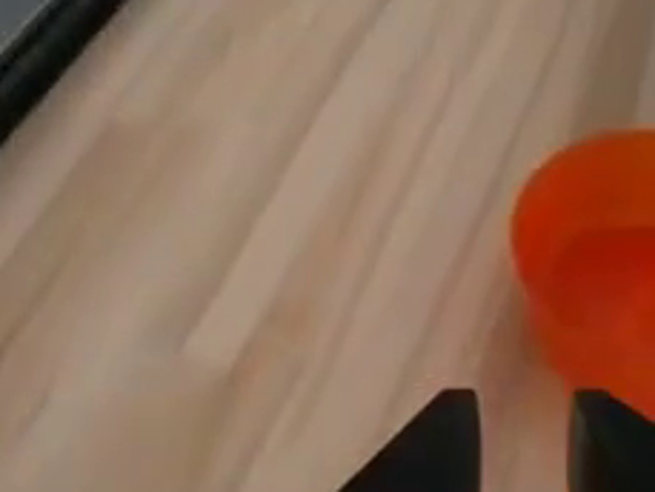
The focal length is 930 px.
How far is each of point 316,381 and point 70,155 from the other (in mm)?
179

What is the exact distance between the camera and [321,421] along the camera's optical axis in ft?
1.21

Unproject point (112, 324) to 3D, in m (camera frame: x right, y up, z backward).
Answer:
(-0.089, -0.034, -0.407)

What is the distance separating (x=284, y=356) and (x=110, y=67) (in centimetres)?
20.7

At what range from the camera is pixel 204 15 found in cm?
53.0

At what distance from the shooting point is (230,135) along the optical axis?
1.540ft

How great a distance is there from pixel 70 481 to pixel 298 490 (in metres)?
0.09

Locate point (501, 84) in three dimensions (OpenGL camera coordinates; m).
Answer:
(0.091, 0.084, -0.477)

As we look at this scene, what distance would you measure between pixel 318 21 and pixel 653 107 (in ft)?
0.61

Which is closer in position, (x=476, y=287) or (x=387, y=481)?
(x=387, y=481)

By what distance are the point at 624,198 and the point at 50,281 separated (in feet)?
0.84

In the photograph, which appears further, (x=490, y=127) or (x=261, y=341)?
(x=490, y=127)

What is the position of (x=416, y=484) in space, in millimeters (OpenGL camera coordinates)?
(8, -20, -77)

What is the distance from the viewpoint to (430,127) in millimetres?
462

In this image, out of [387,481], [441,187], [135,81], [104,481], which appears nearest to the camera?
[387,481]

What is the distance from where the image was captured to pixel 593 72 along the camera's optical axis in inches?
18.74

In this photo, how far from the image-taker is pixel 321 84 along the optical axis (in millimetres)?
487

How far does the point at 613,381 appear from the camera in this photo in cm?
35.3

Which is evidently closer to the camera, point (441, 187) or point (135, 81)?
point (441, 187)

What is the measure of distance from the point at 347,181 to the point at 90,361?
0.461 feet

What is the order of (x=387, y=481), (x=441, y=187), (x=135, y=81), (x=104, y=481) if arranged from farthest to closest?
(x=135, y=81) > (x=441, y=187) > (x=104, y=481) > (x=387, y=481)

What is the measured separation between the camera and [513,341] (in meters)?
0.38

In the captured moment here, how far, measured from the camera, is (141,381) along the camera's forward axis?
0.39 m
